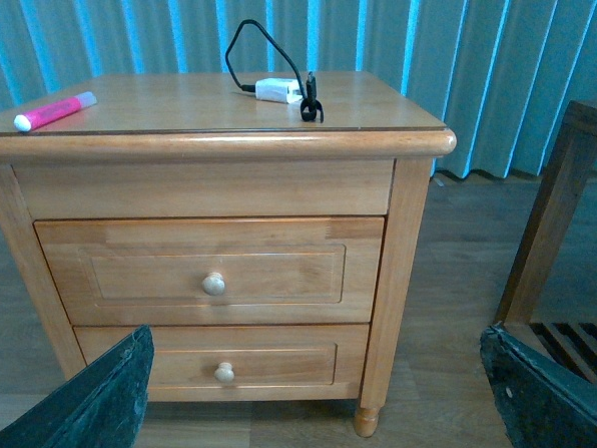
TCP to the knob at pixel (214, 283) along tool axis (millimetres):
285
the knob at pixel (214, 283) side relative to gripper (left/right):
left
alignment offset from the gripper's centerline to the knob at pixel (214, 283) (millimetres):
left by 78, down by 187
